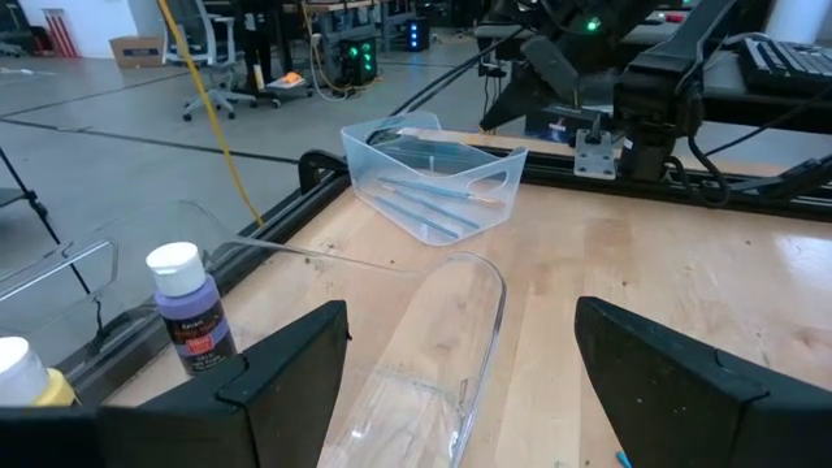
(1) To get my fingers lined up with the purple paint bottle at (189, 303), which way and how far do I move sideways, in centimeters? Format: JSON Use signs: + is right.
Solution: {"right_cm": -14.6}
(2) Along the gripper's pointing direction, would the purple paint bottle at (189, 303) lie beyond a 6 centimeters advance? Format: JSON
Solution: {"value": true}
